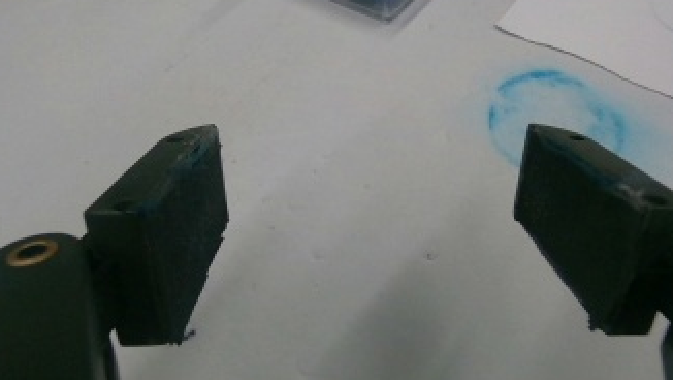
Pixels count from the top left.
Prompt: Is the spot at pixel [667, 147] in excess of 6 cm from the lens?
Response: yes

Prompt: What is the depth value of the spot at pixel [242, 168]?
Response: 17.1 cm

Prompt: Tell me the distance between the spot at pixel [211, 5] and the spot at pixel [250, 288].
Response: 15.8 cm

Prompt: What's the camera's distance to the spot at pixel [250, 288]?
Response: 14.5 cm

